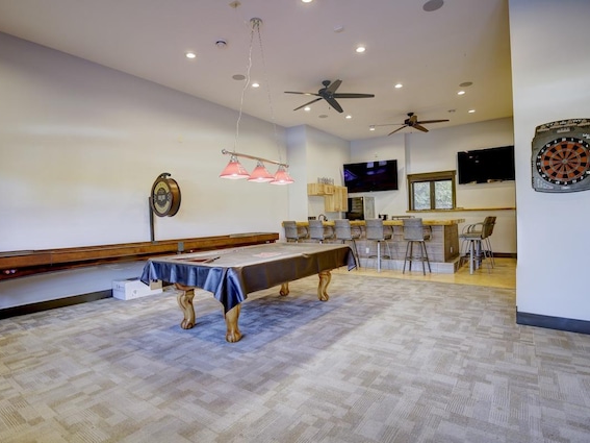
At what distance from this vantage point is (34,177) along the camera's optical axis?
13.4 ft

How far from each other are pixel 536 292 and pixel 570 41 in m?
2.51

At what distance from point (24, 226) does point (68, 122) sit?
156 cm

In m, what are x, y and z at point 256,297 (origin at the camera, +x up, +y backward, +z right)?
(-1.12, -4.64, -0.57)

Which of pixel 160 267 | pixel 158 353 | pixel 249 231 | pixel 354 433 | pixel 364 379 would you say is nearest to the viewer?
pixel 354 433

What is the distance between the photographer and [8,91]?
391cm

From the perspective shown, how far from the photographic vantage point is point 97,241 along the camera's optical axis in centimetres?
467

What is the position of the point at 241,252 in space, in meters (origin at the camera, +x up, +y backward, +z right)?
(-0.38, -3.88, -0.66)

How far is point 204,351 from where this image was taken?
2.80 m

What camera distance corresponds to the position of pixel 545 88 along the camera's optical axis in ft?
10.8

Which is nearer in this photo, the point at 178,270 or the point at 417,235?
the point at 178,270

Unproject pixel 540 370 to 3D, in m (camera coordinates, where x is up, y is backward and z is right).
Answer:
(-1.10, -2.41, 1.81)

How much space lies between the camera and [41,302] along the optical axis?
4160 mm

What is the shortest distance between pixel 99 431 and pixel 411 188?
9.35 m

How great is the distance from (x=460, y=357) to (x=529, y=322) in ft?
4.24

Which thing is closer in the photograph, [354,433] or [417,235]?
[354,433]

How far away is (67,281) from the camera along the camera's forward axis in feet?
14.5

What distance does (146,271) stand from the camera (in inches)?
133

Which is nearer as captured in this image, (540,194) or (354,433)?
(354,433)

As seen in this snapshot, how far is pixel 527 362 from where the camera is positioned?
100 inches

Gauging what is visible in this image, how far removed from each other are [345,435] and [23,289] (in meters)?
4.47

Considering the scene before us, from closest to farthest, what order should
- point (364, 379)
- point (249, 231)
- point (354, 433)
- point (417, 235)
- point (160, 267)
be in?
point (354, 433), point (364, 379), point (160, 267), point (417, 235), point (249, 231)

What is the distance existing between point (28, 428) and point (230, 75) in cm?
505
